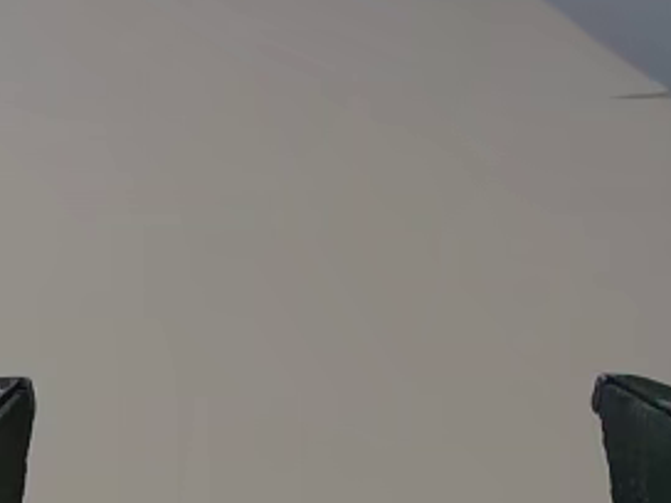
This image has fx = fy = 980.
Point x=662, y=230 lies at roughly 36.0 cm from the camera.
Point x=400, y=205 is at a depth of 35.5 cm.
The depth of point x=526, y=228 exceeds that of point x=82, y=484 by 13.3 cm.
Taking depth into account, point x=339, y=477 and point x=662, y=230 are 18.4 cm apart.
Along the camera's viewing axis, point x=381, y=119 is 41.9 cm out.
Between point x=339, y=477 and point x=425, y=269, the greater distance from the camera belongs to point x=425, y=269.
